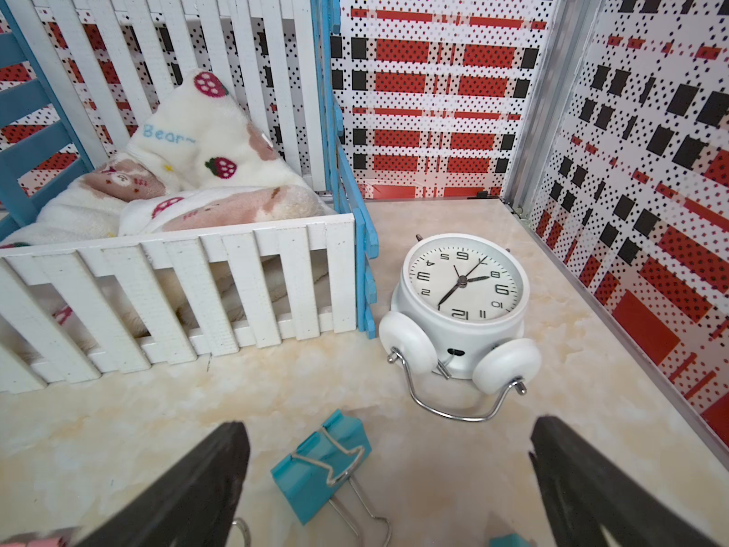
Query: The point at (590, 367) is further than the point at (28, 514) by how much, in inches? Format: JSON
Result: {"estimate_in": 2.4}
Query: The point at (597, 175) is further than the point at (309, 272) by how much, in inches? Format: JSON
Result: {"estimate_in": 5.4}
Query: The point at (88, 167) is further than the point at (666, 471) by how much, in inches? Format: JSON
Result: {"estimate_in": 8.1}
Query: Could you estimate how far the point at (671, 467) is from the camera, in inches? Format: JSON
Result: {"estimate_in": 7.3}
